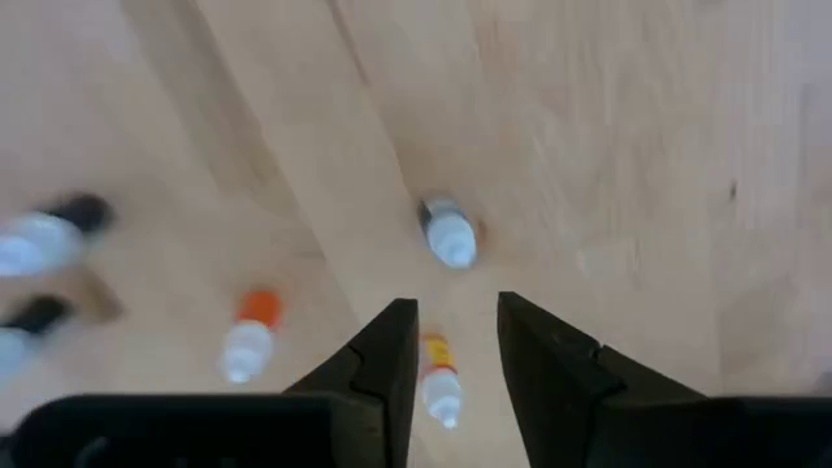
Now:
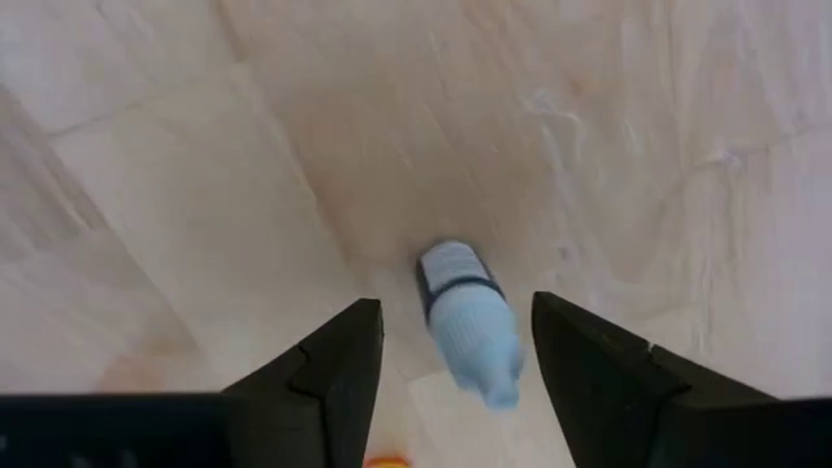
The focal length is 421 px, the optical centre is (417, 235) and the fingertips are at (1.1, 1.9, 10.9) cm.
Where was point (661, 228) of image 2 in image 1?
[599, 186]
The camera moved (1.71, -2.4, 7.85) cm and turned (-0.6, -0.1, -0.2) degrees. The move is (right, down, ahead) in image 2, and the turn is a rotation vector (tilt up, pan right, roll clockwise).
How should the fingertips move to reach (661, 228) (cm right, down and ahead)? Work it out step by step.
Same point in image 1: (599, 186)
Lens distortion: small
With the camera's turn undone = (599, 186) rotated by (0.6, 0.1, 0.2) degrees = (600, 182)
Disparity in x = 600 - 661 = -61 px
Pixels from centre = 600 - 417 = 183 px
Depth = (focal length · move right - pixels from centre · move ahead) / disparity = (421 · 1.71 - 183 · 7.85) / (-61) = (719.91 - 1436.55) / (-61) = -716.64 / (-61) = 11.7 cm
Right of the camera = (x - centre x) · depth / focal length = (661 - 417) · 11.7 / 421 = 6.8 cm
Down from the camera = (y - centre y) · depth / focal length = (228 - 235) · 11.7 / 421 = -0.2 cm
Offset = (right, down, depth) - fingertips = (6.8, -0.2, 11.7) - (1.1, 1.9, 10.9) = (5.7, -2.1, 0.8) cm
Between the fingers? no
